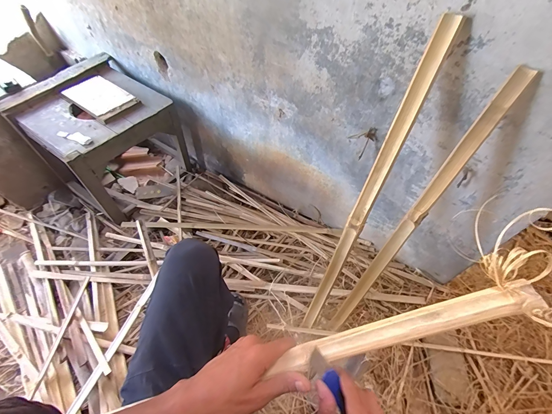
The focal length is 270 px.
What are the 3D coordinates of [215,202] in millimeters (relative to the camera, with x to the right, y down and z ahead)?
(-262, -19, 1162)

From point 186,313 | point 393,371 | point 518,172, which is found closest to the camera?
point 186,313

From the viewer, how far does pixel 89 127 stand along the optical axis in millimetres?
887

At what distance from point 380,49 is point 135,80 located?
38.23 inches

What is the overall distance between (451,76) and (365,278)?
0.504 meters

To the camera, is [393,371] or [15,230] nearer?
[393,371]

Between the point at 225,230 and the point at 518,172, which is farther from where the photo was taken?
the point at 225,230

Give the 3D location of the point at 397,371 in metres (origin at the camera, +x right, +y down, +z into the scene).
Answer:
(0.367, 0.497, 0.814)

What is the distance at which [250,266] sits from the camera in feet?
3.341

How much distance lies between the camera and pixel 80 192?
45.27 inches

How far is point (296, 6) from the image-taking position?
58.6 cm

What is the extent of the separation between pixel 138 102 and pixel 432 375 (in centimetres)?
131.6

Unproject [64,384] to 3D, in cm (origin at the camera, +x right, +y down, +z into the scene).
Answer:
(-61.4, 51.4, 77.8)

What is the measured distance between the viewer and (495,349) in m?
0.828

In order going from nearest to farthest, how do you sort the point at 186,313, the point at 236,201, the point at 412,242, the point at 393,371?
the point at 186,313 → the point at 393,371 → the point at 412,242 → the point at 236,201

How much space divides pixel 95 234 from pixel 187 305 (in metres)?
0.811

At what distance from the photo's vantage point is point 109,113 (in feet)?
2.996

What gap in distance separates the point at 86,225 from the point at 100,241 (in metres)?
0.090

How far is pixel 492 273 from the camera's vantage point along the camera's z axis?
0.277 metres

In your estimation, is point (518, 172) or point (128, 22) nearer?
point (518, 172)

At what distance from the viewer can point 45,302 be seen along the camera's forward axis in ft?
2.967

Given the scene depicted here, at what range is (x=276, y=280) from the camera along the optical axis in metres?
1.007

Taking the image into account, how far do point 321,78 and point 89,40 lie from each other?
0.977m
